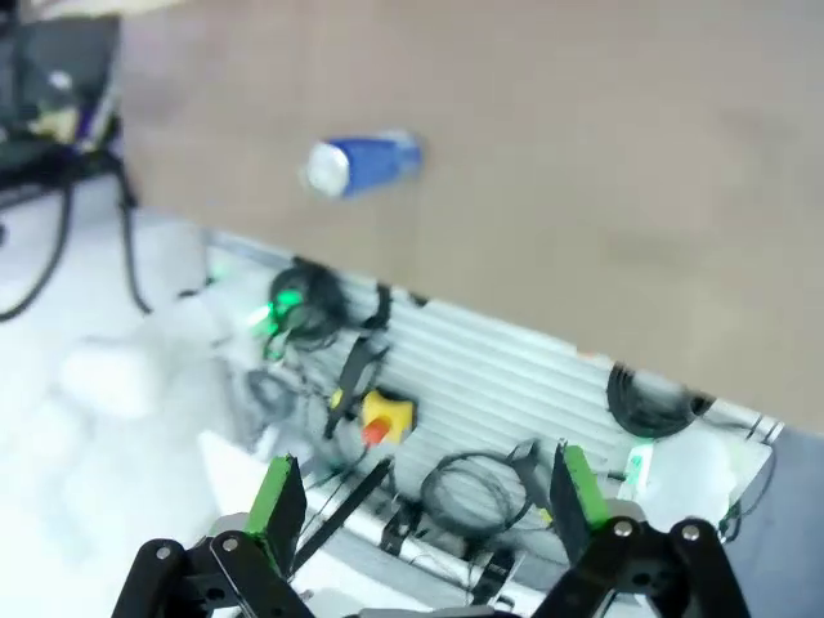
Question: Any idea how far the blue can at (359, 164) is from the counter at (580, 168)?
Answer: 0.198 metres

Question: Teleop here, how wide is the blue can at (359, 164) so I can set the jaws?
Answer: 0.046 metres

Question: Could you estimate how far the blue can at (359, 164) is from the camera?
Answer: 0.364 metres

